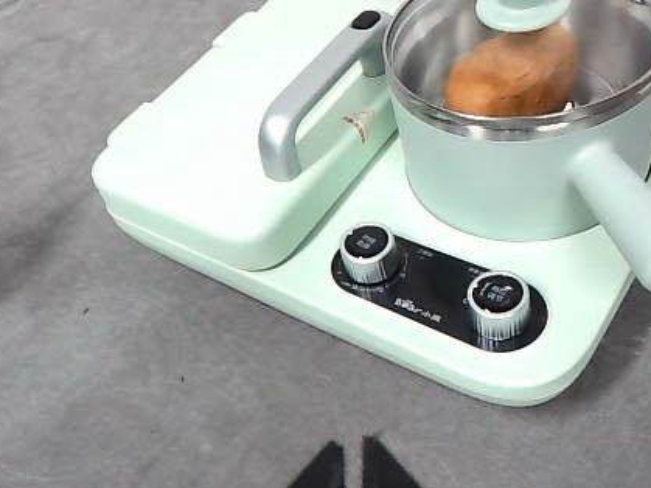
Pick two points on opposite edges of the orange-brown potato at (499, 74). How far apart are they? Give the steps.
Real size ≈ 7.1 cm
Edge pixels: (448, 81), (576, 65)
Size in the image = √((576 − 448)² + (81 − 65)²) = 129 px
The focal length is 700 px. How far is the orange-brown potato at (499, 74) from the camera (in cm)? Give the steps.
Distance from the camera = focal length × real size ÷ size in the image = 700 × 7.1 ÷ 129 = 38.5 cm
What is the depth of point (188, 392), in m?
0.463
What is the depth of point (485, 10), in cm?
37.3
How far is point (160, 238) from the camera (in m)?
0.479
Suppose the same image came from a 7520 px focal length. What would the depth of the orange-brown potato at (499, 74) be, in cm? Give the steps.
Distance from the camera = focal length × real size ÷ size in the image = 7520 × 7.1 ÷ 129 = 413.9 cm
